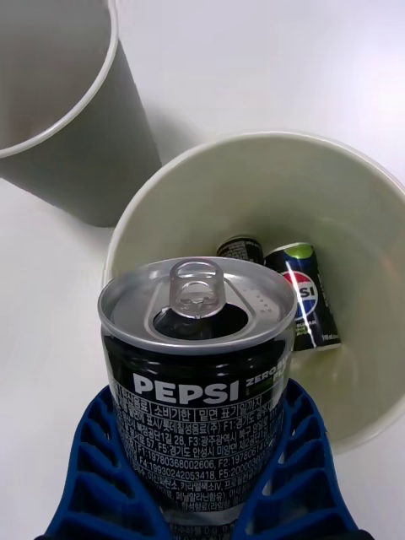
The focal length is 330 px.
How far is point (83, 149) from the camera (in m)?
0.300
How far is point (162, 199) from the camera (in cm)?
25.0
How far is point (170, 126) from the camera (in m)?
0.505
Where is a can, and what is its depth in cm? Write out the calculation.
Position in the image: (314, 321)
Edge pixels: (286, 245), (316, 348)
Size in pixels = sqrt((316 - 286)**2 + (348 - 245)**2) = 107 px
True size ~ 10.2 cm
Distance from the camera = focal length * true size / size in pixels = 330 * 10.2 / 107 = 31.5 cm
